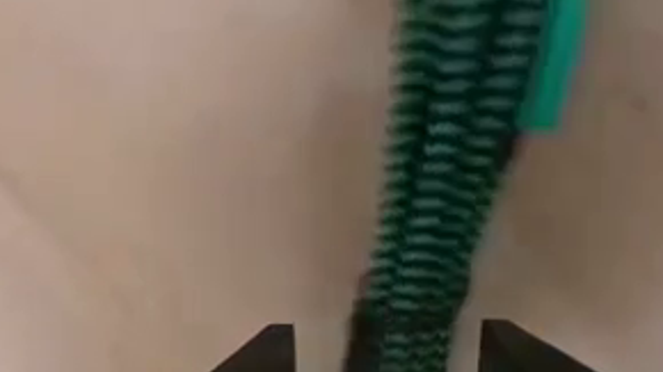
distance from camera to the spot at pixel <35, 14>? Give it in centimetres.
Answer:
11.5 cm
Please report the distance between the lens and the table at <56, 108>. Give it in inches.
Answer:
4.7 in
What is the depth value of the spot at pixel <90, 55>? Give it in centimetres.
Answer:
11.5 cm
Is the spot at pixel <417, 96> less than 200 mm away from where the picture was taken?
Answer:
yep
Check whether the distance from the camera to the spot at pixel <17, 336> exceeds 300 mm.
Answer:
nope
